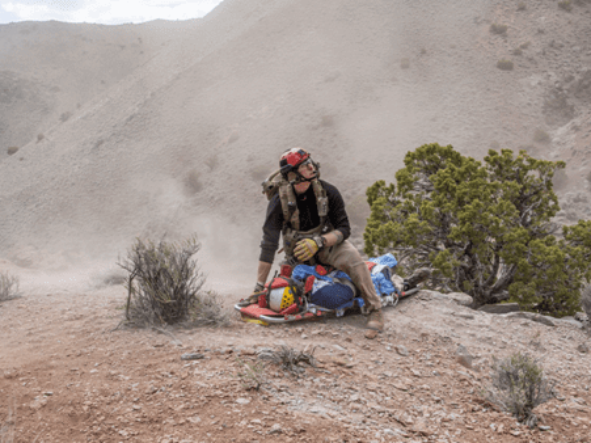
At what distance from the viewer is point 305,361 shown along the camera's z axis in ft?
11.2

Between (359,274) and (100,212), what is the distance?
25.5 meters

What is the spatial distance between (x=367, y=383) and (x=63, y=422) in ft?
6.87

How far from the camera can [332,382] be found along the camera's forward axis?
3219mm

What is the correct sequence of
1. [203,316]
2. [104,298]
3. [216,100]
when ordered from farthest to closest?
[216,100], [104,298], [203,316]

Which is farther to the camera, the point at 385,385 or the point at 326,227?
the point at 326,227

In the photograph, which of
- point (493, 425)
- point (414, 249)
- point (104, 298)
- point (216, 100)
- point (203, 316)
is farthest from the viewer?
point (216, 100)

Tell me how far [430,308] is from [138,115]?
33.7 m

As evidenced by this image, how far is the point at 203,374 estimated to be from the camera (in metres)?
3.09

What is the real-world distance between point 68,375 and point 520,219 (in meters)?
7.46

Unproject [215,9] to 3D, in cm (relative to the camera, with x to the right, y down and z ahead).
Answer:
(-1131, -3006, 5956)

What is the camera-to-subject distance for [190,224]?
24.8 m

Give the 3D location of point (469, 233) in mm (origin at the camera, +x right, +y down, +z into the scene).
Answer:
(2974, 212, 7014)

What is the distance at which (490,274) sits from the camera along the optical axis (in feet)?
24.5

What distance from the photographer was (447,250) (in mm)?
7138

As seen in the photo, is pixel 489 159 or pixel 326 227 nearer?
pixel 326 227

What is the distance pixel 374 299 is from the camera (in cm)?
484

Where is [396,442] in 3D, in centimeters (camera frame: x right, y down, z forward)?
(61, 133, 249)

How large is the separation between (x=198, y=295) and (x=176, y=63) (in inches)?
1649

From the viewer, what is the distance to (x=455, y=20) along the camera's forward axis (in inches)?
1446

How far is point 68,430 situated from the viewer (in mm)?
2386

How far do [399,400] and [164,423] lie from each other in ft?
5.53

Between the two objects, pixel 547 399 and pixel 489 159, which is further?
pixel 489 159
